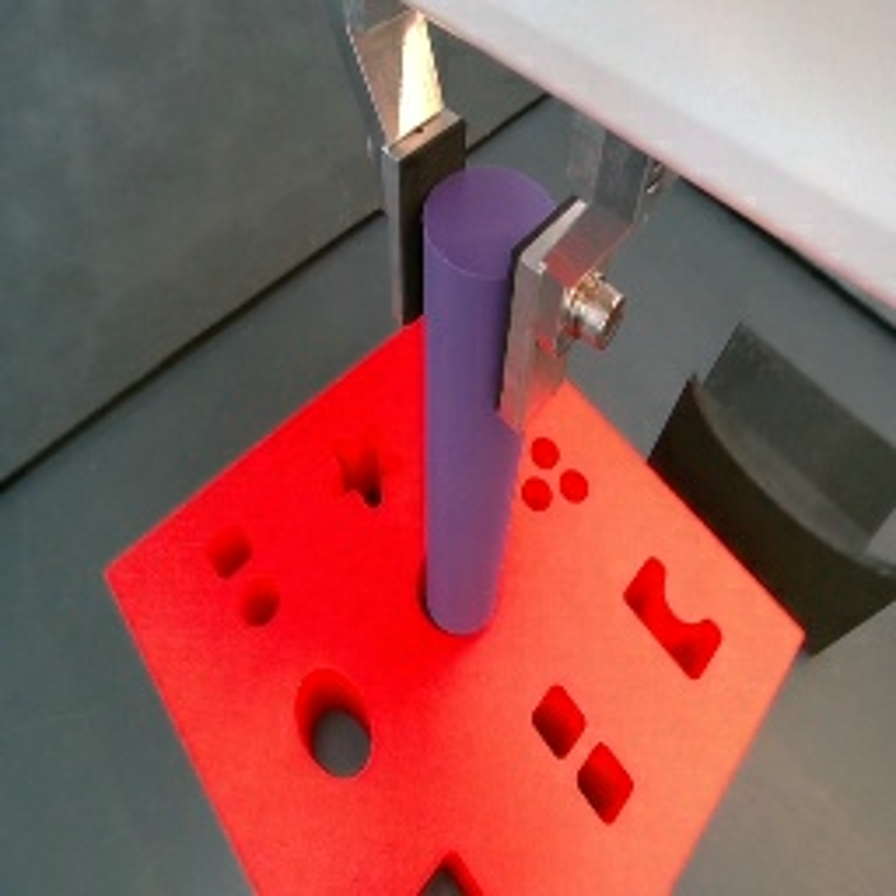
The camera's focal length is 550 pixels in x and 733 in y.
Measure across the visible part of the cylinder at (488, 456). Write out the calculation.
Physical size ~ 14.3 cm
Edges: (488, 169), (488, 617)
Apparent size = 617 - 169 = 448 px
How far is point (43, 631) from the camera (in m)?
0.284
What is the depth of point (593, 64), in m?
0.070
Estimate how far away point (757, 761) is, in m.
0.279
